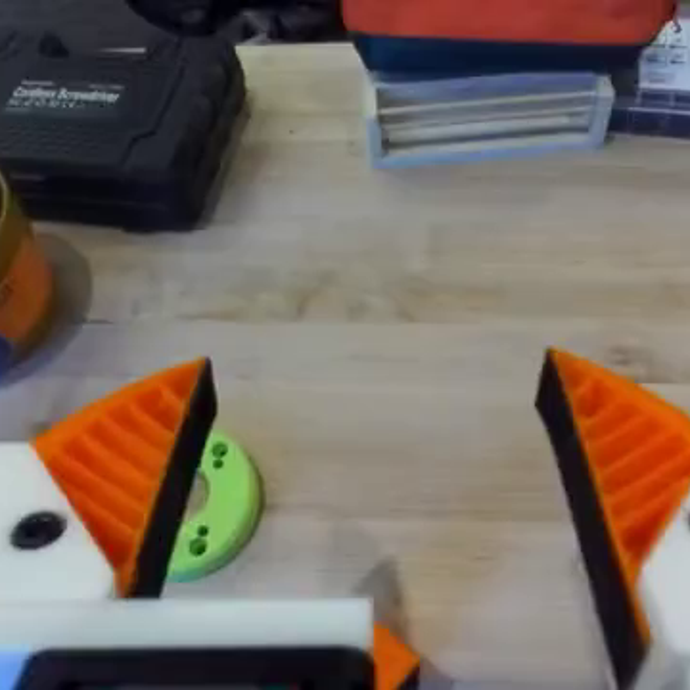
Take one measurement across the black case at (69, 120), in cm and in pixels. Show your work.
True span ≈ 13.7 cm
Opposite edges: (65, 220), (73, 55)
Apparent span = √((73 − 65)² + (220 − 55)²) = 165 px
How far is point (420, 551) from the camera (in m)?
0.396
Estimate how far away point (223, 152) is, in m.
0.564
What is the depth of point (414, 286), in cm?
49.4
